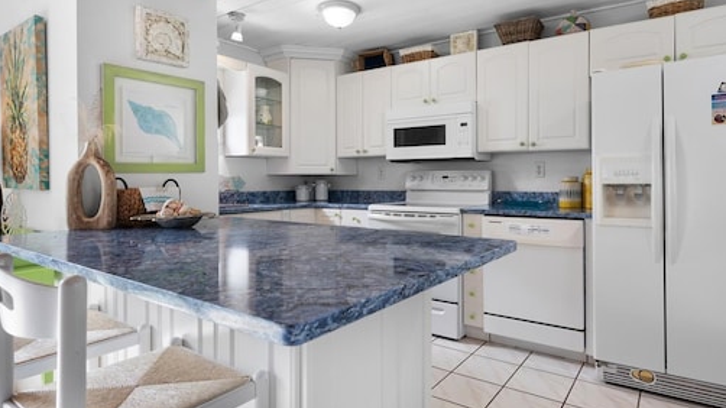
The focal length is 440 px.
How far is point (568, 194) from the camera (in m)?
2.980
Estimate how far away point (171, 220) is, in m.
1.625
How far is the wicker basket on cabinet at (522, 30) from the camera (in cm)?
323.4
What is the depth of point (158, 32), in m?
1.985
